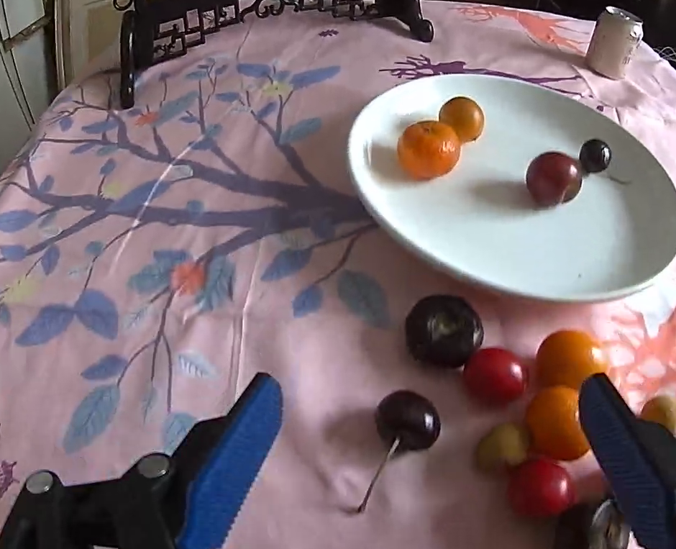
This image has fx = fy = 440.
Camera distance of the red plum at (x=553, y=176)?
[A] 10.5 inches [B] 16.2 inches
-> A
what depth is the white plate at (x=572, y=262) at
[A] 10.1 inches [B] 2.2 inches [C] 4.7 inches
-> A
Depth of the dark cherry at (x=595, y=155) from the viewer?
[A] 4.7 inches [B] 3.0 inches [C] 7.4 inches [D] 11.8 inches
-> D
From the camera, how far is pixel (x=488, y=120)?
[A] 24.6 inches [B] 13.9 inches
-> B
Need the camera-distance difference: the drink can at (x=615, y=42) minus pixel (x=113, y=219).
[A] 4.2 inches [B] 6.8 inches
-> A
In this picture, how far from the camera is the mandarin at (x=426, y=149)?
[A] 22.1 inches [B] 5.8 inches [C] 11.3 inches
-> C
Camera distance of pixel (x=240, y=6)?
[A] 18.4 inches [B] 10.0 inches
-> A
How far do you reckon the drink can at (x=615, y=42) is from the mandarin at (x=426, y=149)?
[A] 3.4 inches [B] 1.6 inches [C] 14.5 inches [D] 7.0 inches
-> C
